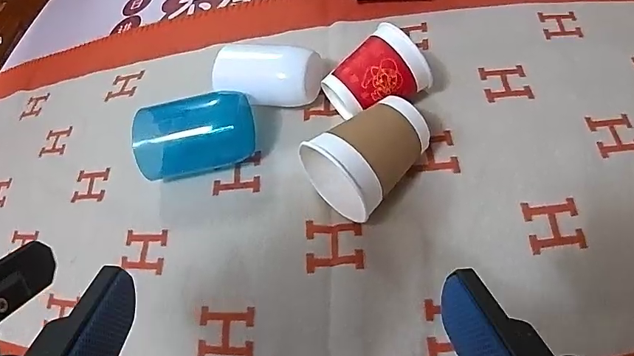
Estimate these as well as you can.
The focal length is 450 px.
How long is the brown-sleeved paper cup at (356,163) (mm)?
About 106 mm.

open gripper how much for the blue plastic cup at (195,134) (mm)?
About 72 mm.

So how long's the blue plastic cup at (195,134) (mm)?
About 116 mm.

Need to know the nearer one: the brown-sleeved paper cup at (356,163) or the red paper cup at (388,64).
The brown-sleeved paper cup.

width check, the brown-sleeved paper cup at (356,163) vs 40 mm: is it wider
Return a boolean.
True

Tell me the distance from the viewpoint to the white plastic cup at (269,74). (Unit: mm)
About 419 mm.

